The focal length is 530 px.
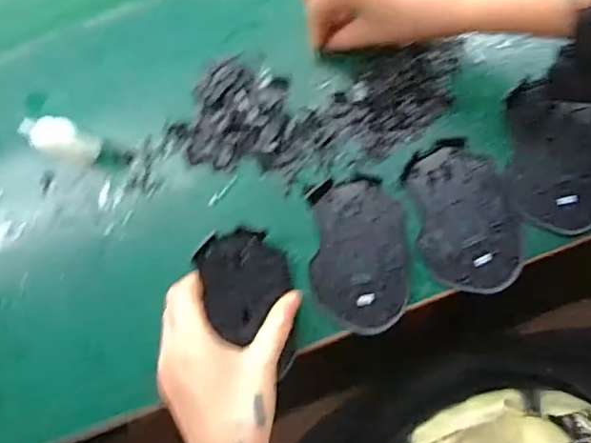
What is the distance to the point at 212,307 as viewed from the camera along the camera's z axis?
1.237ft

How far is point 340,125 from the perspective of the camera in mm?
406

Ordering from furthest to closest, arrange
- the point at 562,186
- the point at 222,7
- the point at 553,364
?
the point at 553,364
the point at 222,7
the point at 562,186

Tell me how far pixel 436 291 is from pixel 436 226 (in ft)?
0.161

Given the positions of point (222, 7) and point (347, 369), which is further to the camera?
point (347, 369)

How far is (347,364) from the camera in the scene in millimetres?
532

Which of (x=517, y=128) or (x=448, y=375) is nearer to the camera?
(x=517, y=128)

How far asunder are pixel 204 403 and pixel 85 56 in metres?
0.285

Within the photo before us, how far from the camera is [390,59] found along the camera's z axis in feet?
1.320

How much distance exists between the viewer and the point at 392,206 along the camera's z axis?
0.398m

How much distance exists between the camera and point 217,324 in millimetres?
378

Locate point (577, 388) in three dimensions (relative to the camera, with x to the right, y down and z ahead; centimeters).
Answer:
(26.3, 15.5, 46.3)

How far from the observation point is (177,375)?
34.8cm

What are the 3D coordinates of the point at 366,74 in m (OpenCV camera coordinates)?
(0.055, -0.110, 0.404)

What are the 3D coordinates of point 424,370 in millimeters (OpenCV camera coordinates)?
(131, 150, 518)

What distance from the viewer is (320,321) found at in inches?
15.66

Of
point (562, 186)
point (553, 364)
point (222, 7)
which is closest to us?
point (562, 186)

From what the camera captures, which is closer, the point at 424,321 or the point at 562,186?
the point at 562,186

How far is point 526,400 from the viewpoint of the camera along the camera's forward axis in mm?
425

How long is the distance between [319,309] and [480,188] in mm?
152

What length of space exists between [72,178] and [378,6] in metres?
0.266

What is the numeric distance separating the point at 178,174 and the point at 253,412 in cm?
18.9

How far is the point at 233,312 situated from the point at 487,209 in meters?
0.202
